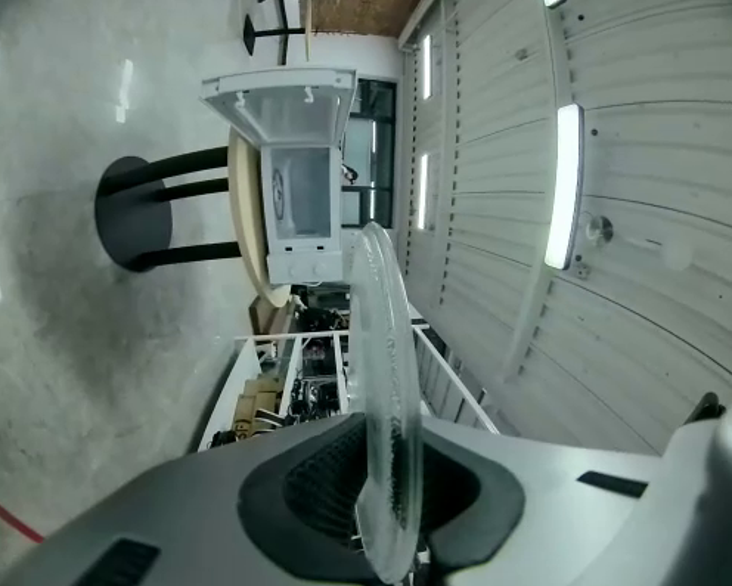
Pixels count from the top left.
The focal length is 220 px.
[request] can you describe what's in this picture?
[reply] a sideways wrist-camera view of a gripper holding a clear glass plate in front of an open white microwave on a round table, in a room with a concrete floor, shelves and bright ceiling lights.
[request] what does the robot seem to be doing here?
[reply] handling a microwave's glass turntable plate
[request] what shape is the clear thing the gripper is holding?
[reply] a round, flat disc
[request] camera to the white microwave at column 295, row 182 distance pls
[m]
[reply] 0.69
